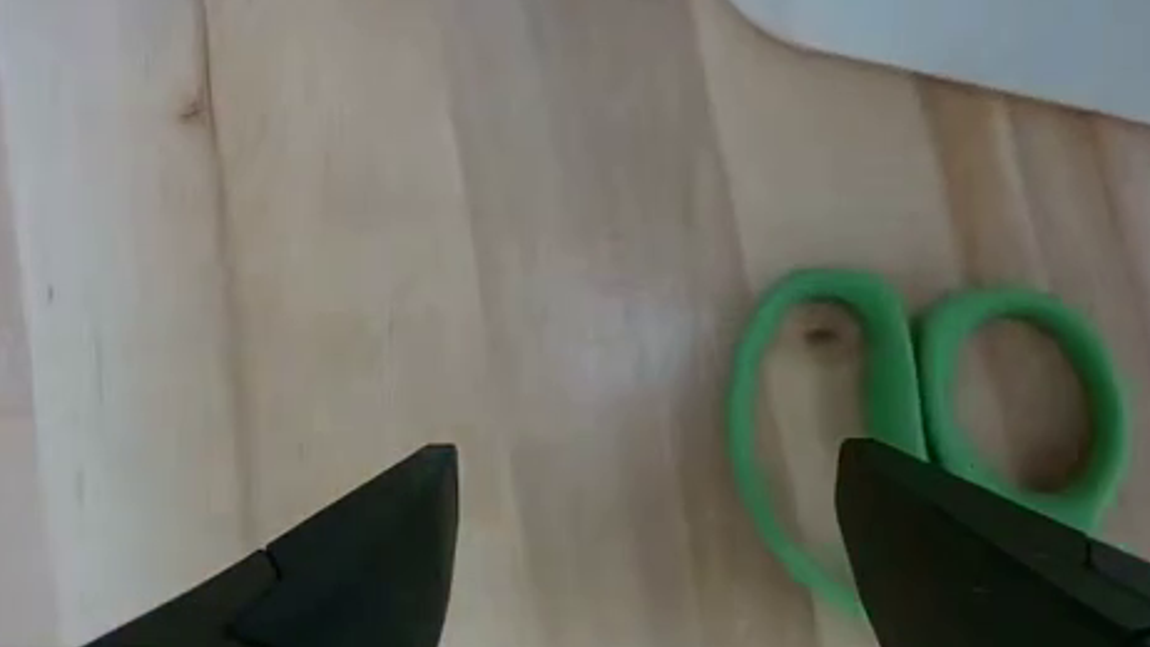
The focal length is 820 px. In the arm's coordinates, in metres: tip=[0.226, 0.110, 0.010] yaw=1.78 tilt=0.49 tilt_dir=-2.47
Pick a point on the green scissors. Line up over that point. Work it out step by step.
Green scissors: pixel (912, 367)
Spot straight below the gripper: (688, 473)
Error right in the image: about 0.034 m
Error up in the image: about 0.016 m
Image right, in the arm's axes = (cos(yaw), sin(yaw)) = (cos(1.78), sin(1.78)) = (-0.208, 0.978)
Image up, in the arm's axes = (-sin(yaw), cos(yaw)) = (-0.978, -0.208)
Move = error right * image right + error up * image up = 0.034 * (-0.208, 0.978) + 0.016 * (-0.978, -0.208) = (-0.023, 0.030) m
Target = tip + move = (0.226, 0.110) + (-0.023, 0.030) = (0.203, 0.140) m
Distance to move = sqrt((-0.023)^2 + 0.030^2) = 0.038 m
Already lined up (within 0.02 m)? 0.038 >= 0.02, so no
